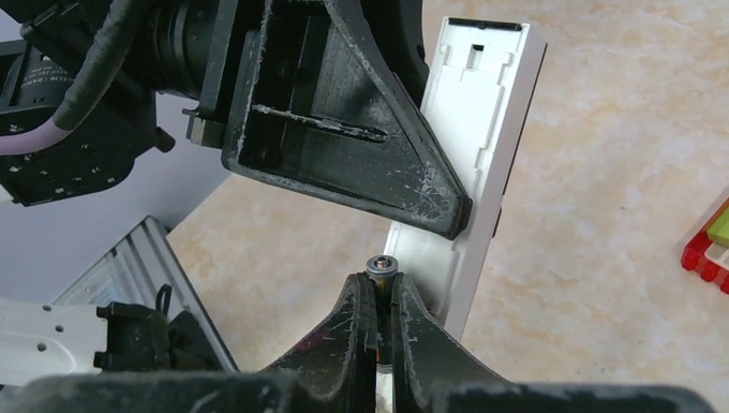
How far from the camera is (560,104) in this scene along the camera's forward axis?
1.698ft

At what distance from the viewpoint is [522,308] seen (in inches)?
16.57

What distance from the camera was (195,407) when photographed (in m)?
0.033

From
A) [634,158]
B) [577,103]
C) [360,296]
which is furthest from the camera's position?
[577,103]

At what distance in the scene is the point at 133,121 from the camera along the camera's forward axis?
9.26 inches

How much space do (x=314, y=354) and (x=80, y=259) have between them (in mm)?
749

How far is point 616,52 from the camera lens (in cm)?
52.2

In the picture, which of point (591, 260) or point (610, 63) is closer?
point (591, 260)

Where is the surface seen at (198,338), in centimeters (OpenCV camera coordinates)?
(-19.6, 15.7, 55.9)

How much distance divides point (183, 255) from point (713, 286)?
0.617 meters

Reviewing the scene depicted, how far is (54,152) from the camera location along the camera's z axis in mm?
234

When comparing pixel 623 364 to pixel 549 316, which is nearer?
pixel 623 364

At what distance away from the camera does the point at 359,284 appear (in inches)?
5.12

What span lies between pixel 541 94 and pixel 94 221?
2.094ft

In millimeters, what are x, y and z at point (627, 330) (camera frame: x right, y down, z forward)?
(223, 105, 372)

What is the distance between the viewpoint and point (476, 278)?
0.152 m

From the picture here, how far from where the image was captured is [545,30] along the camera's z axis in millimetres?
585

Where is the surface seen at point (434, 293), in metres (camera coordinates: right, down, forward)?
(0.022, 0.028, 0.145)

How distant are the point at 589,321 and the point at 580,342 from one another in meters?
0.021

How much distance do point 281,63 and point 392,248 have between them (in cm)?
7.5

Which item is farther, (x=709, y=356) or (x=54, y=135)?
(x=709, y=356)

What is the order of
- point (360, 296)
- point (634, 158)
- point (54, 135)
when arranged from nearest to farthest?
point (360, 296)
point (54, 135)
point (634, 158)

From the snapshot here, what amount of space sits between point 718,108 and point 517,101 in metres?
0.430
